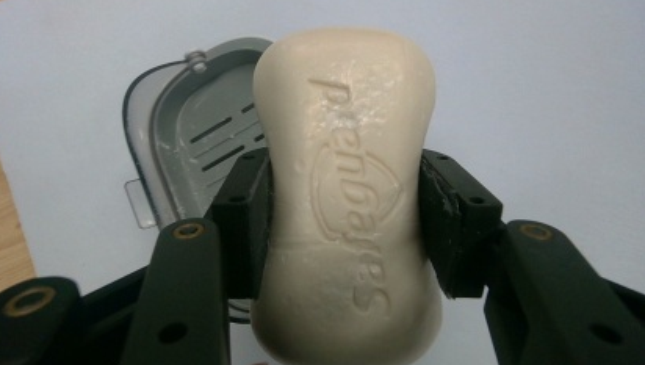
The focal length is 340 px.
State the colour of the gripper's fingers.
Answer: black
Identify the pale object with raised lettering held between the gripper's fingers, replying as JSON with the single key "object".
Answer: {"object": "bar of soap"}
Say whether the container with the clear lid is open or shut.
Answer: open
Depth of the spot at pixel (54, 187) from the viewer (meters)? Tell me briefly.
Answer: Close to 0.187 m.
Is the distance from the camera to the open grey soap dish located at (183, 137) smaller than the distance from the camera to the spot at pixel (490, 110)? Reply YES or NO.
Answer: YES.
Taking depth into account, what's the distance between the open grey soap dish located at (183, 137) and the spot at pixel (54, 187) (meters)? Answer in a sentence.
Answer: I'd say 0.084 m.
